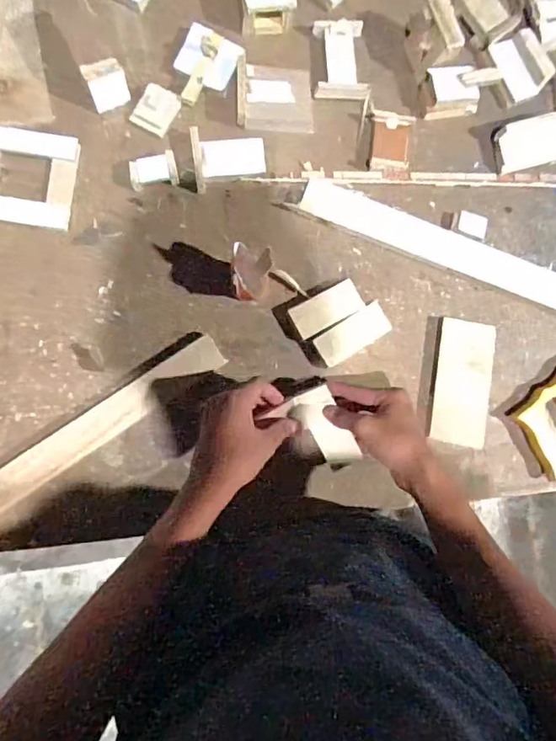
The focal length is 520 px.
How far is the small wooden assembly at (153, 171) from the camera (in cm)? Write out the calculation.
Edge pixels: (129, 176), (176, 166)
True span ≈ 5.9 cm
Apparent span = sqrt((176 - 129)^2 + (176 - 166)^2) = 48 px
Distance from the camera = focal length * true span / apparent span = 520 * 5.9 / 48 = 63.9 cm
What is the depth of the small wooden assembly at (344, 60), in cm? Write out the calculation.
Edge pixels: (342, 19), (342, 100)
True span ≈ 10.2 cm
Apparent span = 100 - 19 = 81 px
Distance from the camera = focal length * true span / apparent span = 520 * 10.2 / 81 = 65.5 cm
